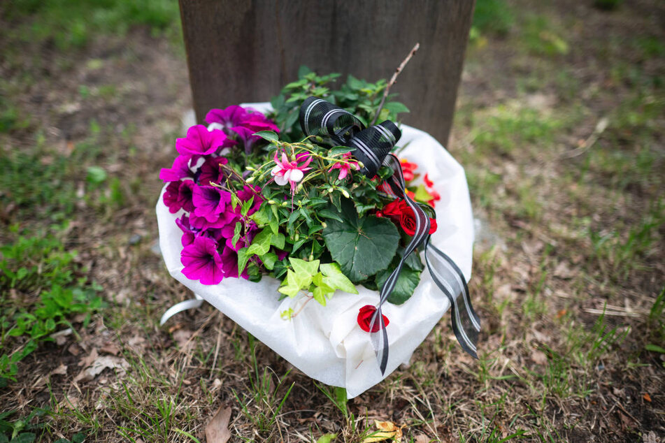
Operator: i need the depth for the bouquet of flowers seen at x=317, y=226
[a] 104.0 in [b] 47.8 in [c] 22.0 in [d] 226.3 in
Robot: c
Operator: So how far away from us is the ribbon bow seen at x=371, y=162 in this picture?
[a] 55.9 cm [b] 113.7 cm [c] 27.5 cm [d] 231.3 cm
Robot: a
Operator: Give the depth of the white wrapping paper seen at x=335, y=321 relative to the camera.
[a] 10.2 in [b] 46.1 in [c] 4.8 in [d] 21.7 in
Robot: d
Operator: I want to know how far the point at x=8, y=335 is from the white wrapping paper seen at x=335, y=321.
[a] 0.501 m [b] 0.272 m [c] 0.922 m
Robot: a
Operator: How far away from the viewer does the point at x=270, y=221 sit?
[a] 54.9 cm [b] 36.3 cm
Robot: a
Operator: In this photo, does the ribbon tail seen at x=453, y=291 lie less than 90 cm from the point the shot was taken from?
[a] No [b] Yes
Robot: b
